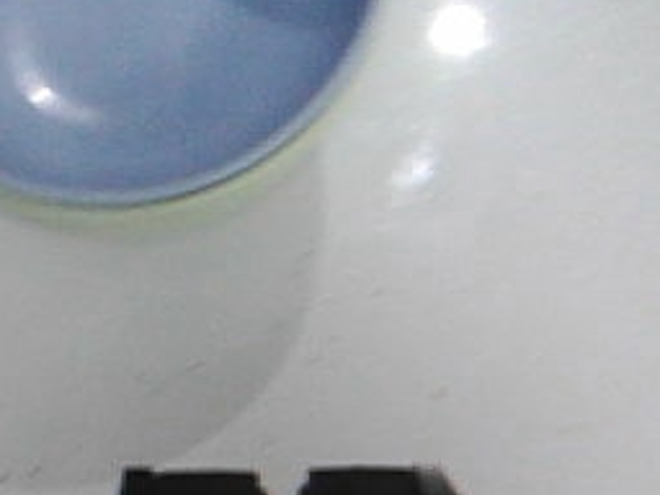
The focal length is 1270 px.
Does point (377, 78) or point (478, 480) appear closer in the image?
point (478, 480)

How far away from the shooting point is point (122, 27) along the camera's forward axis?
1.170ft

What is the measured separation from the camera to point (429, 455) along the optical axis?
0.335 meters

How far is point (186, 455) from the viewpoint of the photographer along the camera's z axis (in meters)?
0.331

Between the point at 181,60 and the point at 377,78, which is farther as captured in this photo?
the point at 377,78

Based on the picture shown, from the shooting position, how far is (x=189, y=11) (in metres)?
0.358

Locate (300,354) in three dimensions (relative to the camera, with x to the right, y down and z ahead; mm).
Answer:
(-8, 29, 343)

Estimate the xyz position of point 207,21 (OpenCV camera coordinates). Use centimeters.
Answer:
(-3.5, -6.4, 35.7)

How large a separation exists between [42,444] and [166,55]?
0.112 metres

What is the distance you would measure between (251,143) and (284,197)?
0.033 metres

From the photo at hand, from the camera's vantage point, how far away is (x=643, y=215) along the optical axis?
365mm

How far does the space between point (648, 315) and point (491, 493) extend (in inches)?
2.64

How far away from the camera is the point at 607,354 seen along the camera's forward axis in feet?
1.144

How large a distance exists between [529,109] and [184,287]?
115mm

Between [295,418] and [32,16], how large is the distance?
0.441 feet

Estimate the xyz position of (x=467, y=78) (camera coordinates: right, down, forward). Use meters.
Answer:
(0.041, -0.050, 0.379)

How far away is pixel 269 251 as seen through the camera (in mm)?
354

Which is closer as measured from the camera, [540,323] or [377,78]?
[540,323]

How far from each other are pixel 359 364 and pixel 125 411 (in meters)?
0.064

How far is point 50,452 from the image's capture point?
0.329 metres

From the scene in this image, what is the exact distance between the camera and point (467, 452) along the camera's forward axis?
336mm
